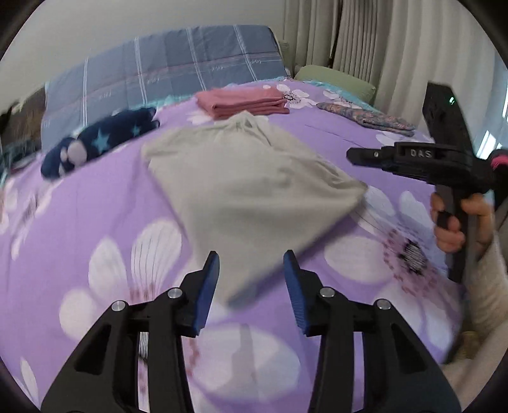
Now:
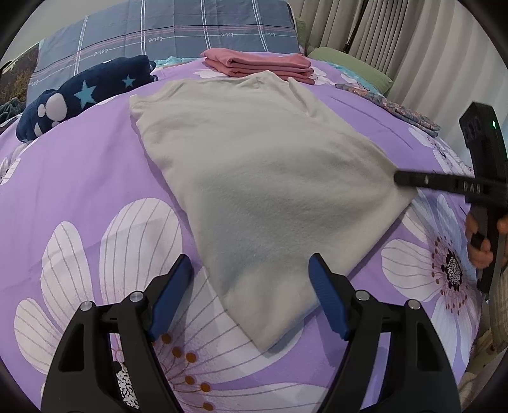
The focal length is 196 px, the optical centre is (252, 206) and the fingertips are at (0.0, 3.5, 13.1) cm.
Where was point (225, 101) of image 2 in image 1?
[212, 144]
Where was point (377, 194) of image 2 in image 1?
[328, 202]
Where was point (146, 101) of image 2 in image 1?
[153, 149]
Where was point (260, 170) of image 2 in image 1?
[238, 195]
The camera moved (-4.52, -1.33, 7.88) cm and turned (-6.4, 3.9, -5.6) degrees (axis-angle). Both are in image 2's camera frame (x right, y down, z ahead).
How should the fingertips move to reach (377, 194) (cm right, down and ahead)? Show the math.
In image 1: (328, 202)
Lens distortion: too large to triangulate
Estimated depth ≈ 15.7 cm
Right of the camera ≈ 11.8 cm
Down from the camera ≈ -1.1 cm
Offset = (right, down, depth) - fingertips = (11.8, -1.1, 15.7) - (0.0, 3.5, 13.1) = (11.8, -4.6, 2.6) cm
Would the fingertips close on that exact spot? no
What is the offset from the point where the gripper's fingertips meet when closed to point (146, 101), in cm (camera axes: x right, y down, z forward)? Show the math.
In image 1: (153, 149)
Lens distortion: too large to triangulate
Estimated depth ≈ 19.9 cm
Right of the camera ≈ -13.6 cm
Down from the camera ≈ -13.5 cm
Offset = (right, down, depth) - fingertips = (-13.6, -13.5, 19.9) - (0.0, 3.5, 13.1) = (-13.6, -17.0, 6.8) cm
Would the fingertips close on that exact spot? no
